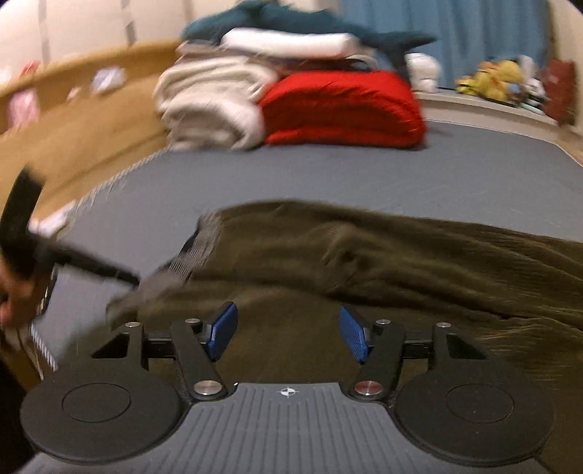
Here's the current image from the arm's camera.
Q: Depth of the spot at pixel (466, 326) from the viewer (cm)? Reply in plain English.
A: Somewhere near 25.9 cm.
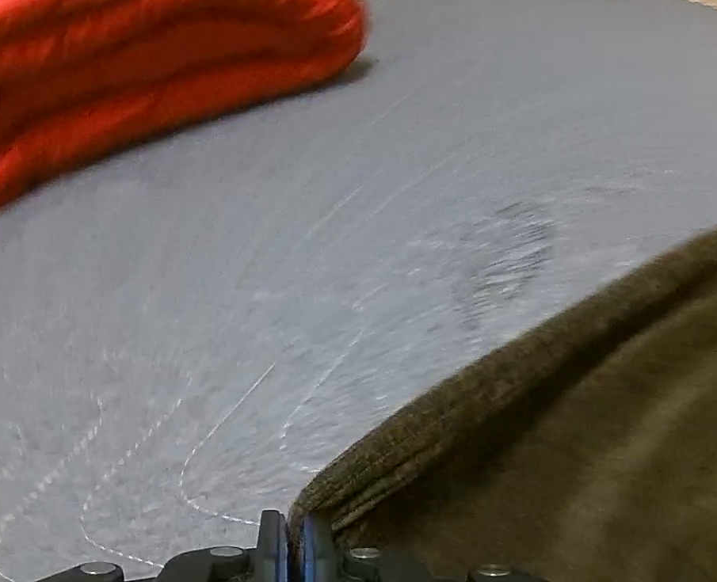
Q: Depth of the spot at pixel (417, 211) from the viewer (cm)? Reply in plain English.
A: Somewhere near 44.0 cm.
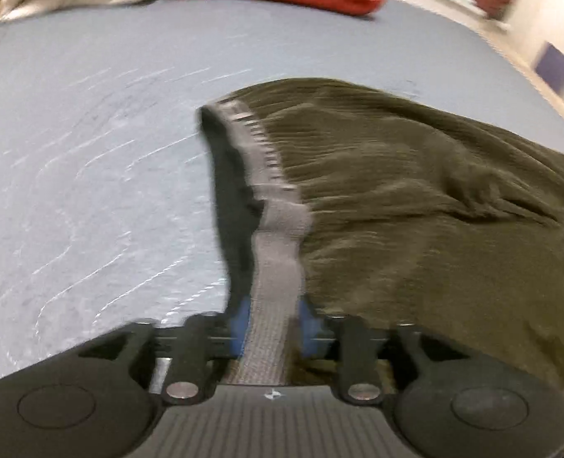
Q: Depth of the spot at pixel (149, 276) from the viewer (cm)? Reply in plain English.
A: Somewhere near 23.0 cm.
